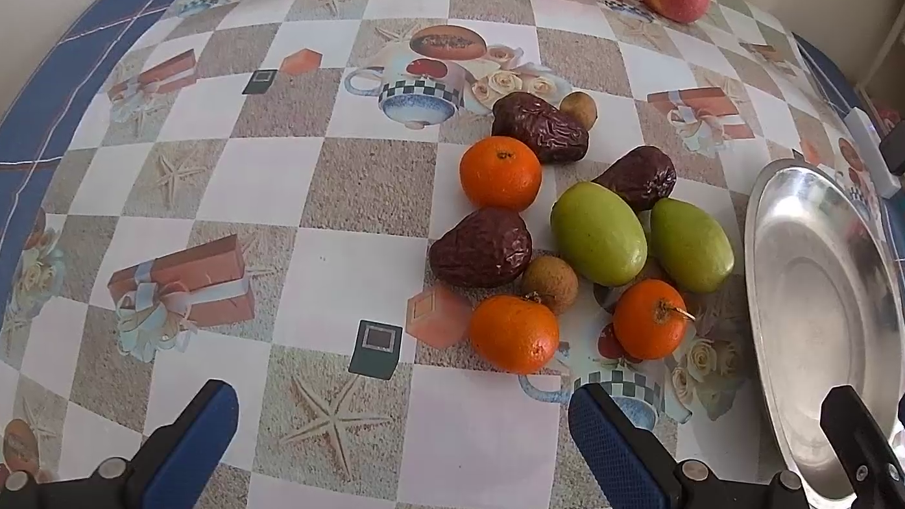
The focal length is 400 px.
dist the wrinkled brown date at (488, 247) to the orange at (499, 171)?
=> 4 centimeters
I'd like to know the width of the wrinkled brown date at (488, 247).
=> 4 centimeters
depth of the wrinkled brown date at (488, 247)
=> 16 centimeters
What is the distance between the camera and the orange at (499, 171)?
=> 17 centimeters
